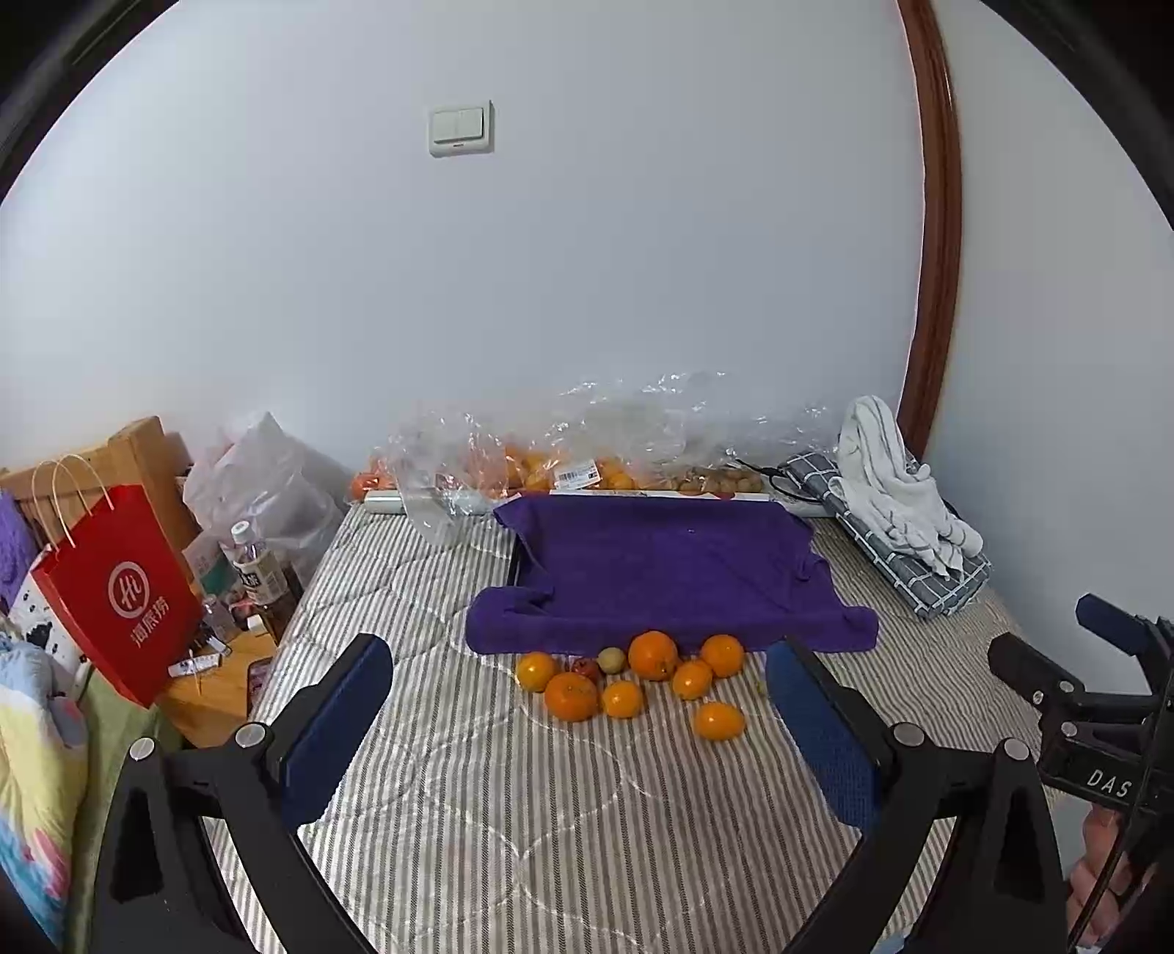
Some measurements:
Prompt: Could a parallel gripper set to 1 inch close around the large orange near x=654, y=657? (yes/no)
Response: No.

